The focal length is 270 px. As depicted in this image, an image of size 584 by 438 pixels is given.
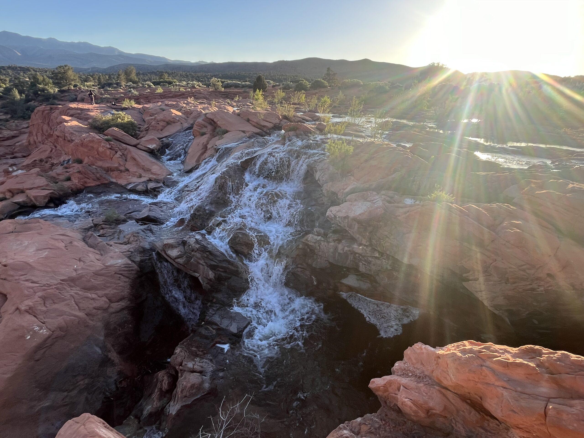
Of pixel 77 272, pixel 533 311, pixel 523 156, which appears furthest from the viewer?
pixel 523 156

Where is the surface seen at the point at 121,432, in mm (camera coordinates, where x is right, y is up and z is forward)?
(-3866, -4821, 6039)

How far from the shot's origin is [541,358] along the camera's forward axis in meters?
3.42

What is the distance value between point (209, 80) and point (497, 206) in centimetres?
6416

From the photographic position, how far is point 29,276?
302 inches

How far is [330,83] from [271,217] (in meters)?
39.2

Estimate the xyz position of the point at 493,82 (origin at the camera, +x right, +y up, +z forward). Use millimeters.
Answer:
(28599, 19428, 37938)

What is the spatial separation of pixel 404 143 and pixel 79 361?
1577 centimetres

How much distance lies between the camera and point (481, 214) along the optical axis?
23.0 ft

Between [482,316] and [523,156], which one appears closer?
[482,316]

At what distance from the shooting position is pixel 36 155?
698 inches

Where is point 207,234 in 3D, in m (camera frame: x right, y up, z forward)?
(-3.45, -0.64, 10.84)

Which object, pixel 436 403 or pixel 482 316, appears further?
pixel 482 316

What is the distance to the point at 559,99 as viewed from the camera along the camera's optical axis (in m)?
21.3

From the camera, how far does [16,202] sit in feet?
42.3

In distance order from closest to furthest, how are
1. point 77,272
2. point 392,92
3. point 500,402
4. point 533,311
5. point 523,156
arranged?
point 500,402 < point 533,311 < point 77,272 < point 523,156 < point 392,92

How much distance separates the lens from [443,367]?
4184mm

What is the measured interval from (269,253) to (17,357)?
23.1ft

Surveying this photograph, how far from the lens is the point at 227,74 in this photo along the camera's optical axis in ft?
240

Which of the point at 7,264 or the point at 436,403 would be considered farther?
the point at 7,264

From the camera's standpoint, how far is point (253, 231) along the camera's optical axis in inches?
424

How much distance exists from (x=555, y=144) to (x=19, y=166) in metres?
32.4

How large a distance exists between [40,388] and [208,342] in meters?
3.81
